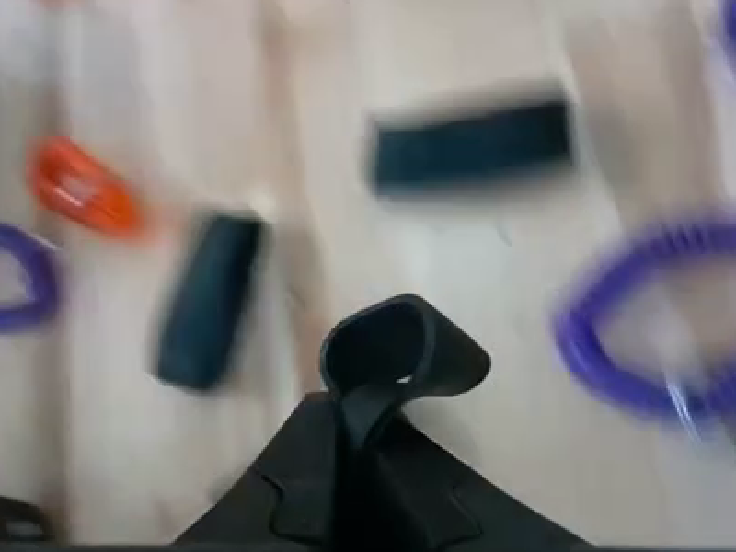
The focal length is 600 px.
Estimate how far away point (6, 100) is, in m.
0.26
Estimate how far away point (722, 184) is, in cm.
14.6
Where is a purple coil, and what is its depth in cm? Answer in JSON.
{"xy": [683, 243], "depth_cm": 14.3}
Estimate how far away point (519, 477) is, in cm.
15.1
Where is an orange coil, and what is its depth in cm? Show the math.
Location: (81, 190)
Opposite edges: (68, 217), (106, 167)
Span in pixels = sqrt((106 - 68)^2 + (217 - 167)^2) = 63 px
Real span ≈ 2.3 cm
Distance from the camera = focal length * real span / span in pixels = 600 * 2.3 / 63 = 21.9 cm
